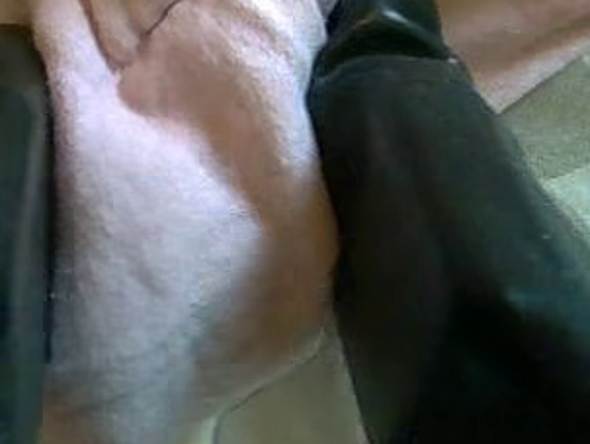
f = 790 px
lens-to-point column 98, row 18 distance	74 millimetres
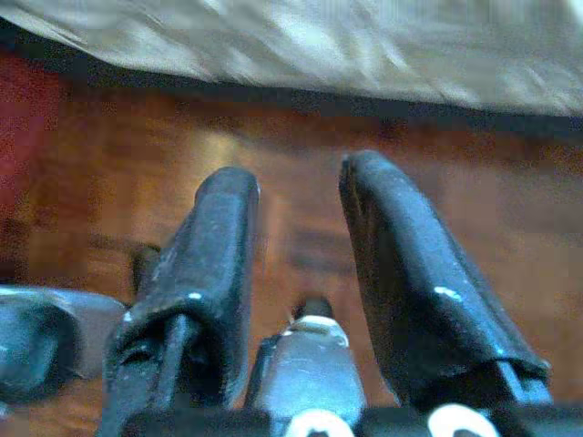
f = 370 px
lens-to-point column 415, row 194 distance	70 millimetres
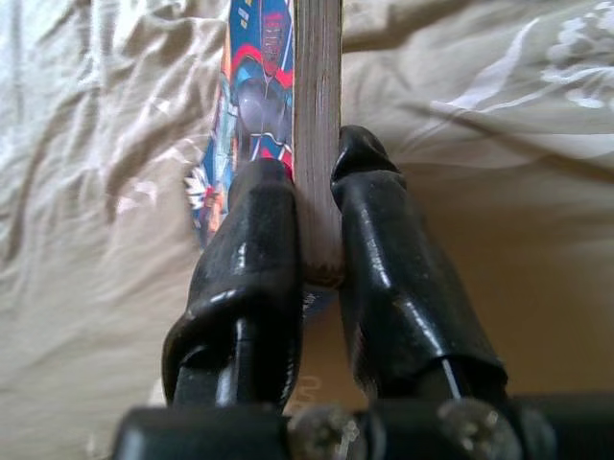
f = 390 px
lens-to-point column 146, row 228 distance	309 millimetres
